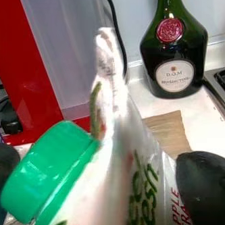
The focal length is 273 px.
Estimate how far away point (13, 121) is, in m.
0.394
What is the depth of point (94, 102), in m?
0.073
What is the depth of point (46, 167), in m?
0.068
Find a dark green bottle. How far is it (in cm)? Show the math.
Location: (173, 46)
Edges: (144, 34), (207, 41)
Span in pixels = √((207 - 144)² + (41 - 34)²) = 63 px
Real span ≈ 8.5 cm
Depth = focal length · real span / span in pixels = 273 · 8.5 / 63 = 36.8 cm
